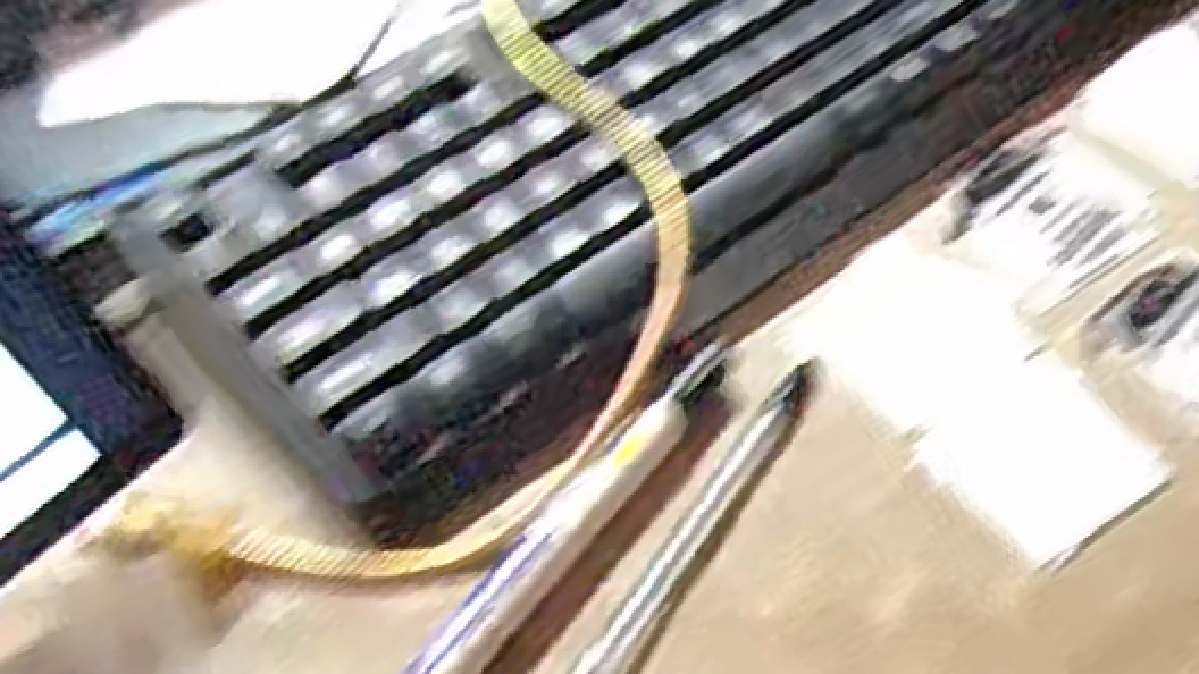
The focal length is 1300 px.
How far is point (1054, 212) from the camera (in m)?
0.425
